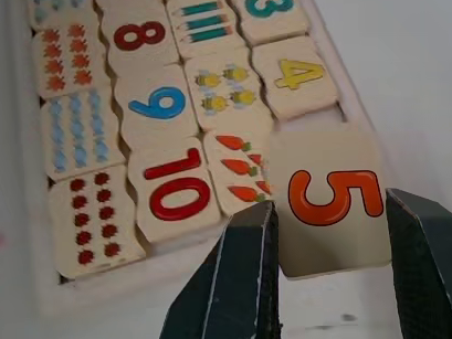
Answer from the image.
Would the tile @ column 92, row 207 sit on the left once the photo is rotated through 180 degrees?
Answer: No.
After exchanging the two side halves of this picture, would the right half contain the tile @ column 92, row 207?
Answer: Yes.
